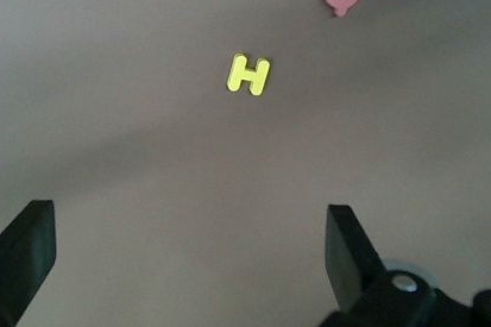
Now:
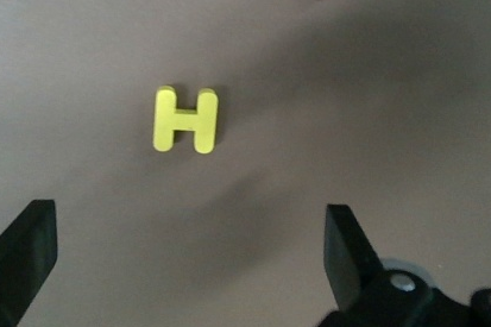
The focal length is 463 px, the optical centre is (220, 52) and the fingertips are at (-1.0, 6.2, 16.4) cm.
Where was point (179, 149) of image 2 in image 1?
[242, 90]
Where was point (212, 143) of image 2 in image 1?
[261, 90]
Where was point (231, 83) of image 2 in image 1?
[277, 57]
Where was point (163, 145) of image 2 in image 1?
[233, 87]
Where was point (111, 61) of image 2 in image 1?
[212, 34]
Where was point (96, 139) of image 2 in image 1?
[195, 78]
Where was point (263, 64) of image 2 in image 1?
[297, 49]
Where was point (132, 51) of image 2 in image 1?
[225, 30]
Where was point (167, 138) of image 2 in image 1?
[236, 83]
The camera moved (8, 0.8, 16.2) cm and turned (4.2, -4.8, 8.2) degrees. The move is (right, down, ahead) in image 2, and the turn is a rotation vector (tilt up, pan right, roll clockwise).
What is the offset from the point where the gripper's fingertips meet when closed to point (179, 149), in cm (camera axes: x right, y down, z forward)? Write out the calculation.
Match in image 1: (242, 90)
Lens distortion: small
Without the rotation = (242, 90) rotated by (-4.2, 4.8, -8.2) degrees = (289, 118)
Parallax in x = 289 - 179 = 110 px
Pixels from centre = 289 - 220 = 69 px
Depth = (focal length * move right - pixels from centre * move ahead) / parallax = (463 * 8 - 69 * 16.2) / 110 = (3704 - 1117.8) / 110 = 2586.2 / 110 = 23.5 cm
Right of the camera = (x - centre x) * depth / focal length = (179 - 220) * 23.5 / 463 = -2.1 cm
Down from the camera = (y - centre y) * depth / focal length = (149 - 52) * 23.5 / 463 = 4.9 cm
From the fingertips = (right, down, depth) - fingertips = (-2.1, 4.9, 23.5) - (-1.0, 6.2, 16.4) = (-1.1, -1.3, 7.1) cm
Between the fingers? no
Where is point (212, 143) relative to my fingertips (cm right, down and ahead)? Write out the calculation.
Match in image 1: (261, 90)
Lens distortion: small
Without the rotation = (261, 90) rotated by (-4.2, 4.8, -8.2) degrees = (308, 116)
Parallax in x = 308 - 212 = 96 px
Pixels from centre = 308 - 220 = 88 px
Depth = (focal length * move right - pixels from centre * move ahead) / parallax = (463 * 8 - 88 * 16.2) / 96 = (3704 - 1425.6) / 96 = 2278.4 / 96 = 23.7 cm
Right of the camera = (x - centre x) * depth / focal length = (212 - 220) * 23.7 / 463 = -0.4 cm
Down from the camera = (y - centre y) * depth / focal length = (143 - 52) * 23.7 / 463 = 4.7 cm
From the fingertips = (right, down, depth) - fingertips = (-0.4, 4.7, 23.7) - (-1.0, 6.2, 16.4) = (0.6, -1.5, 7.3) cm
Between the fingers? no
